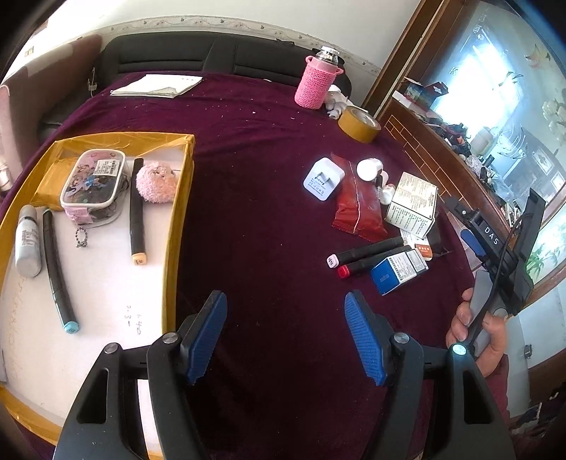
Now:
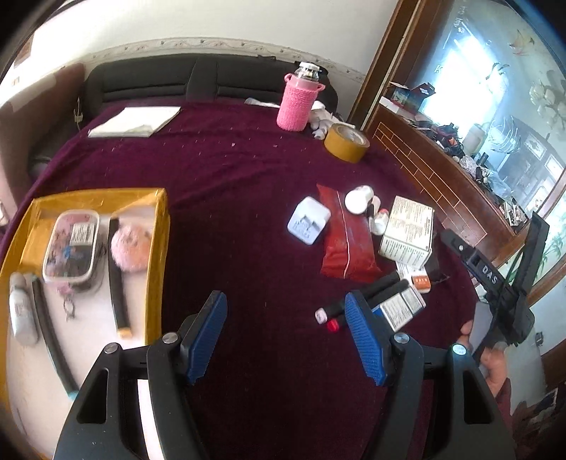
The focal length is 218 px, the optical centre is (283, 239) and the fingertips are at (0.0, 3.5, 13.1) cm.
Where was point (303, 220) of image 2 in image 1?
[319, 176]
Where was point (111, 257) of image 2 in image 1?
[135, 189]
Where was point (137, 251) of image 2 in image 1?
[164, 183]
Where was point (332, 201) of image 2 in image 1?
[345, 167]
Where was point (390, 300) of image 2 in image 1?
[396, 256]
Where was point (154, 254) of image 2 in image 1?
[180, 189]
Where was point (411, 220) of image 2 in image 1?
[417, 193]
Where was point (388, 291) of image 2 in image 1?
[394, 250]
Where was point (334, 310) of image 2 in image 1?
[346, 257]
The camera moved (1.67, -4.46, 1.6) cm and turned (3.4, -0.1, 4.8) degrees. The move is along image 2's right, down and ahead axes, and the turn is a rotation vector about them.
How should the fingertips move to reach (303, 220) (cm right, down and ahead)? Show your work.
Match in image 1: (319, 176)
Lens distortion: too large to triangulate
Estimated depth ≈ 25.7 cm
Right of the camera = (x - centre x) * depth / focal length = (303 - 283) * 25.7 / 218 = 2.4 cm
Down from the camera = (y - centre y) * depth / focal length = (220 - 239) * 25.7 / 218 = -2.2 cm
Offset = (right, down, depth) - fingertips = (2.4, -2.2, 25.7) - (0.0, 3.5, 13.1) = (2.4, -5.7, 12.6) cm
Between the fingers? no
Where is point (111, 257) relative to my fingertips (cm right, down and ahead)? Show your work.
Match in image 1: (135, 189)
Lens distortion: too large to triangulate
Estimated depth ≈ 16.6 cm
Right of the camera ≈ -17.2 cm
Down from the camera ≈ 1.8 cm
Offset = (right, down, depth) - fingertips = (-17.2, 1.8, 16.6) - (0.0, 3.5, 13.1) = (-17.2, -1.7, 3.5) cm
Between the fingers? no
